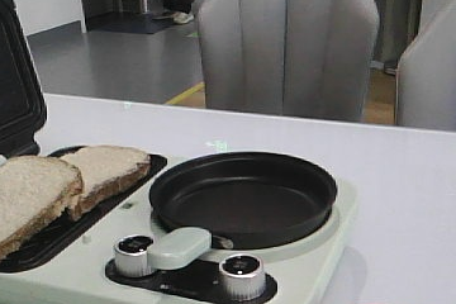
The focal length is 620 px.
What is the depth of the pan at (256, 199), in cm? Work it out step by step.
Actual size ≈ 15.7 cm
Edges: (150, 200), (333, 200)
Size in the image = 333 − 150 = 183 px
Depth = focal length × actual size ÷ size in the image = 620 × 15.7 ÷ 183 = 53.2 cm
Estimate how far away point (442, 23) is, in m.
1.216
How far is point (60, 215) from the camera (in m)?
0.547
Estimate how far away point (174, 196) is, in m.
0.574
